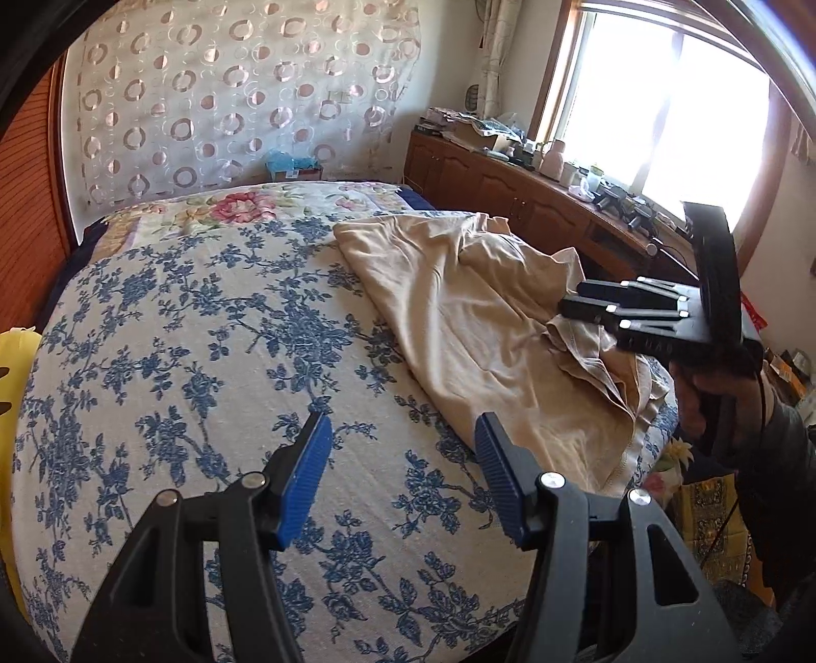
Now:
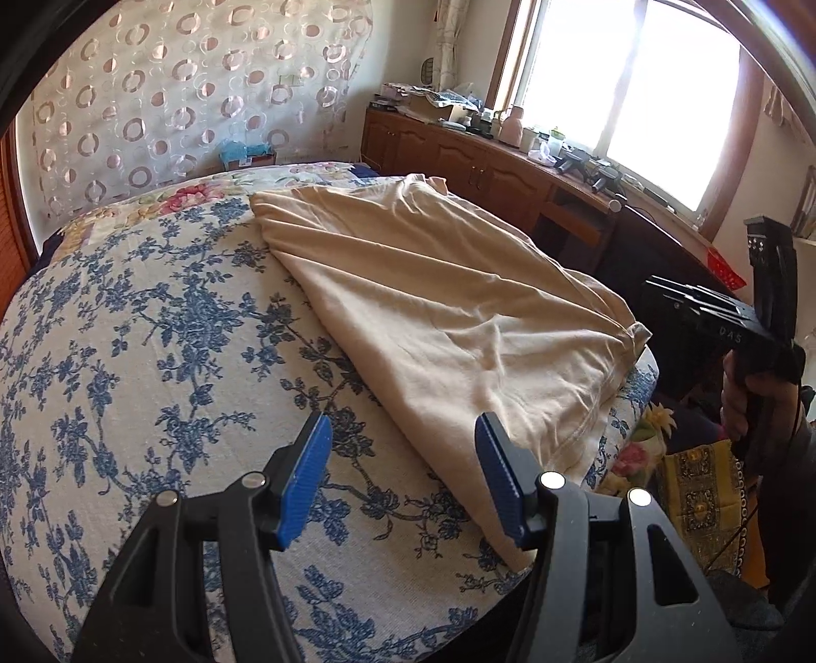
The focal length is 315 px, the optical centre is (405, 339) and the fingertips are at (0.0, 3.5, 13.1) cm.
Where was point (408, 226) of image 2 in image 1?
[474, 264]
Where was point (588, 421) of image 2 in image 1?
[621, 443]
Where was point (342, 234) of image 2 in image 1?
[422, 267]
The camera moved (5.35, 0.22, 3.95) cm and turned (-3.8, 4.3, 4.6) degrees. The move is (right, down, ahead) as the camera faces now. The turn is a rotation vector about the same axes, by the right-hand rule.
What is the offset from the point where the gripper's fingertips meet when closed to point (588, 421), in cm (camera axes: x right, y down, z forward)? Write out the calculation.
Same point in image 1: (621, 443)
Lens distortion: too large to triangulate
Depth: about 17.7 cm
Right of the camera: about 12.0 cm
Down from the camera: about 5.4 cm
From the fingertips = (right, down, depth) - fingertips = (12.0, 5.4, 17.7) - (0.0, 3.5, 13.1) = (12.0, 1.9, 4.6) cm
If I closed now, would that point be between the fingertips? no
